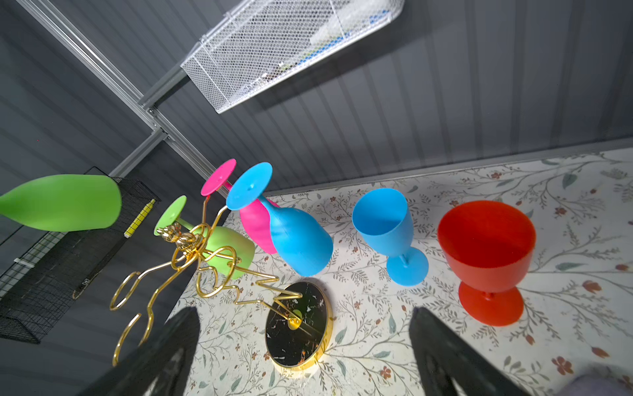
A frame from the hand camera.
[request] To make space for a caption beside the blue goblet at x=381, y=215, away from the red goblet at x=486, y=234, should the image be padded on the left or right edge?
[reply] Left
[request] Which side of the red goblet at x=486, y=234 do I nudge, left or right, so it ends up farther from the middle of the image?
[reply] Left
